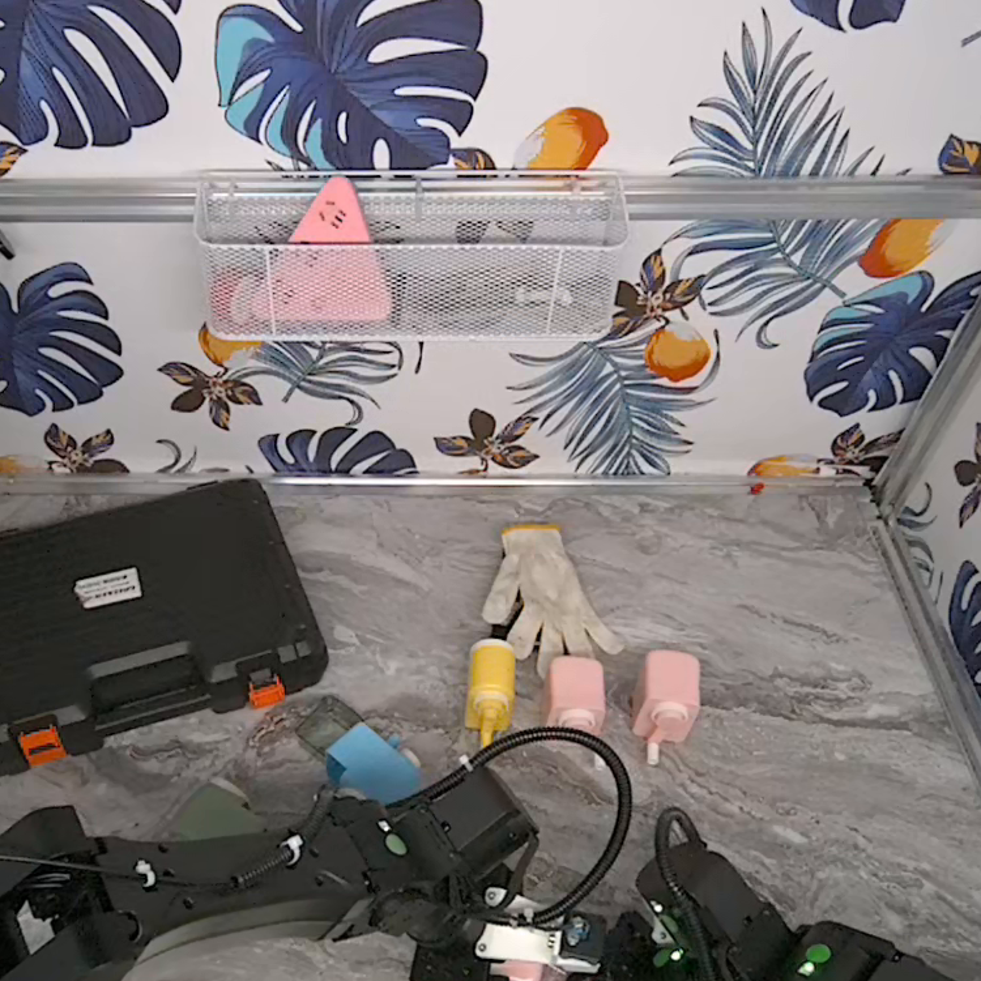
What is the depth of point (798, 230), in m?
1.005
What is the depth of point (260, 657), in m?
0.988
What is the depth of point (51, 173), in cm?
93.5
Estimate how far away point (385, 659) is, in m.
1.077
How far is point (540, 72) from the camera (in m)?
0.876
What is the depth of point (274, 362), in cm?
114.9
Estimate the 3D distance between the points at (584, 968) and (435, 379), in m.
0.702
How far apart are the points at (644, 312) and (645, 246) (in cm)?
8.0
